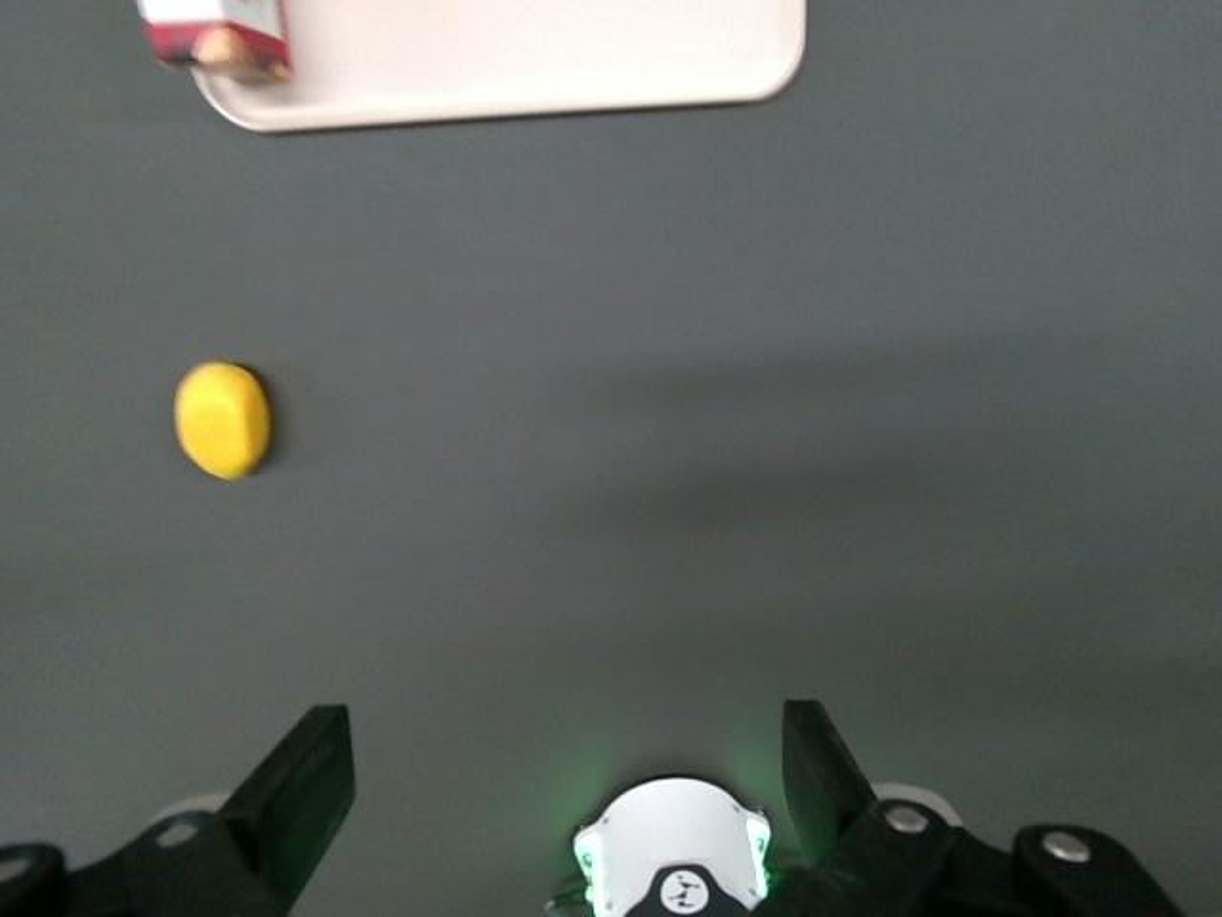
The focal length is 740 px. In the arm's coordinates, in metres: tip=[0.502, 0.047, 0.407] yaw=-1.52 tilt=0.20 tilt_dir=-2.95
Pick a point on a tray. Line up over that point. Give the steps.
Tray: at (514, 58)
Spot straight below the gripper: (579, 344)
Offset right in the picture ~ -0.038 m
Offset up in the picture ~ 0.186 m
Picture right, in the arm's axes = (cos(yaw), sin(yaw)) = (cos(-1.52), sin(-1.52)) = (0.051, -0.999)
Picture up, in the arm's axes = (-sin(yaw), cos(yaw)) = (0.999, 0.051)
Move = offset right * picture right + offset up * picture up = -0.038 * (0.051, -0.999) + 0.186 * (0.999, 0.051) = (0.184, 0.047) m
Goal = tip + move = (0.502, 0.047) + (0.184, 0.047) = (0.686, 0.094) m
Distance to move = sqrt(0.184**2 + 0.047**2) = 0.190 m
Lined up already (within 0.02 m)? 0.190 >= 0.02, so no
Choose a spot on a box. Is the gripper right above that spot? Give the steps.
Box: at (214, 29)
Spot straight below the gripper: (579, 344)
Offset right in the picture ~ -0.199 m
Offset up in the picture ~ 0.191 m
Picture right, in the arm's axes = (cos(yaw), sin(yaw)) = (cos(-1.52), sin(-1.52)) = (0.051, -0.999)
Picture up, in the arm's axes = (-sin(yaw), cos(yaw)) = (0.999, 0.051)
Move = offset right * picture right + offset up * picture up = -0.199 * (0.051, -0.999) + 0.191 * (0.999, 0.051) = (0.181, 0.209) m
Goal = tip + move = (0.502, 0.047) + (0.181, 0.209) = (0.683, 0.256) m
Distance to move = sqrt(0.181**2 + 0.209**2) = 0.276 m
Lined up (within 0.02 m)? 0.276 >= 0.02, so no
